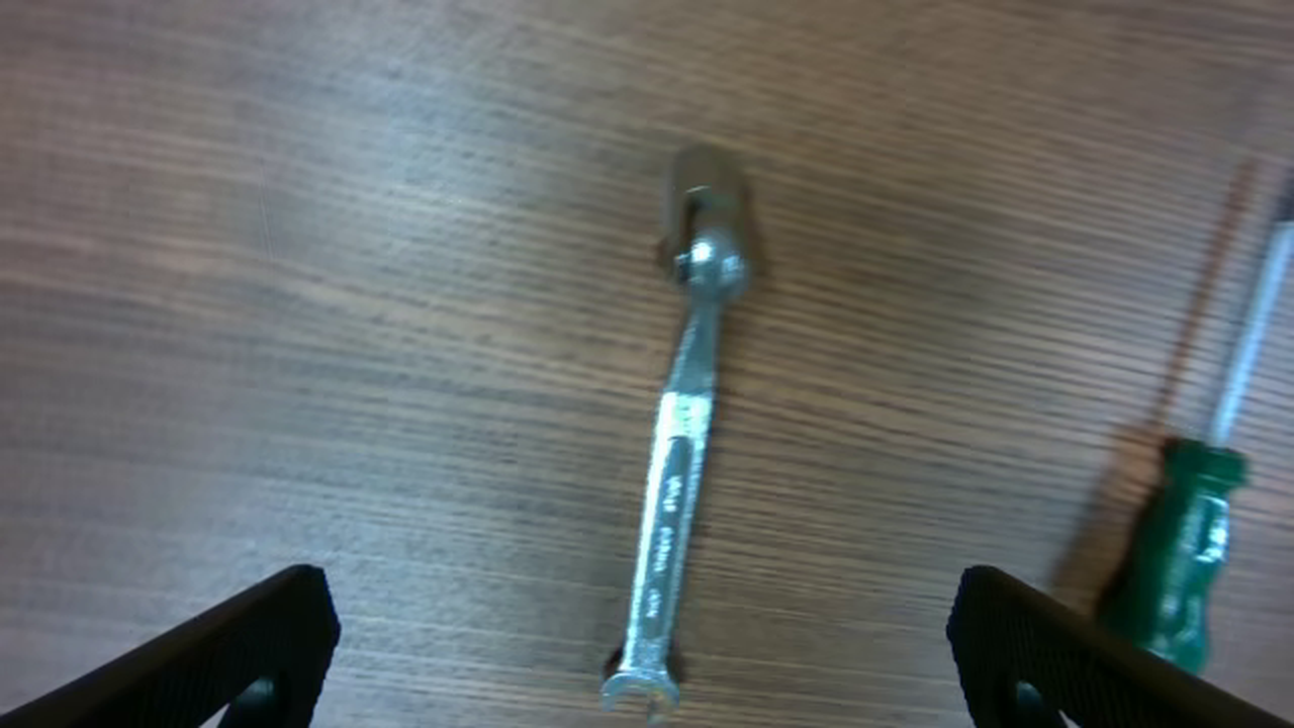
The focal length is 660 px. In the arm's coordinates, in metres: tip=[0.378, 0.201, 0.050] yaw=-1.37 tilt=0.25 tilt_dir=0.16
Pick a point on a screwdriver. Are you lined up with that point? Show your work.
Screwdriver: pixel (1153, 609)
Spot straight below the gripper: (641, 475)
Gap right in the image: about 0.121 m
Gap up in the image: about -0.035 m
Image right, in the arm's axes = (cos(yaw), sin(yaw)) = (cos(-1.37), sin(-1.37)) = (0.199, -0.980)
Image up, in the arm's axes = (-sin(yaw), cos(yaw)) = (0.980, 0.199)
Move = gap right * image right + gap up * image up = 0.121 * (0.199, -0.980) + (-0.035) * (0.980, 0.199) = (-0.010, -0.126) m
Target = tip + move = (0.378, 0.201) + (-0.010, -0.126) = (0.368, 0.075) m
Length of the move = sqrt((-0.010)^2 + (-0.126)^2) = 0.126 m
Lined up (within 0.02 m)? 0.126 >= 0.02, so no
